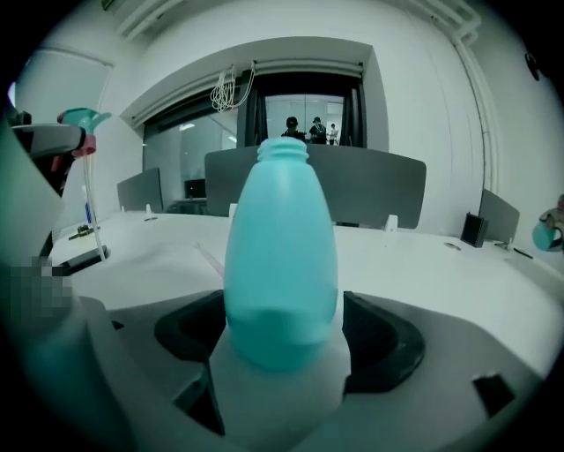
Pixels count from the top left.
<question>Say how far the teal spray bottle @ (282, 257) is from the surface at (170, 229).
A: 2.746m
B: 0.841m
C: 1.520m
D: 0.465m</question>
<answer>D</answer>
<question>Who's closer to the camera, the surface at (170, 229) or the surface at (245, 328)?
A: the surface at (245, 328)
B: the surface at (170, 229)</question>
<answer>A</answer>
<question>What's the range from the camera to the teal spray bottle @ (282, 257)?
A: 0.022m
B: 0.035m
C: 0.056m
D: 0.013m</question>
<answer>C</answer>
<question>Between the surface at (230, 186) and the surface at (245, 328), how far is it?
A: 0.047m
B: 0.101m
C: 0.217m
D: 0.465m</question>
<answer>D</answer>
<question>From this vantage point, how far off is the surface at (359, 215)?
A: 0.749m
B: 0.200m
C: 0.387m</question>
<answer>C</answer>
<question>How far back is the surface at (336, 168) relative to the surface at (242, 222), as seen by the camera?
A: 0.194m
B: 0.295m</question>
<answer>B</answer>
<question>Can you estimate how far the surface at (173, 217) is from the surface at (242, 222)?
A: 2.659m
B: 1.306m
C: 0.315m
D: 0.642m</question>
<answer>D</answer>
<question>Tell me the distance between the camera and the surface at (230, 186).
A: 0.446m
B: 1.290m
C: 0.905m
D: 0.635m</question>
<answer>A</answer>
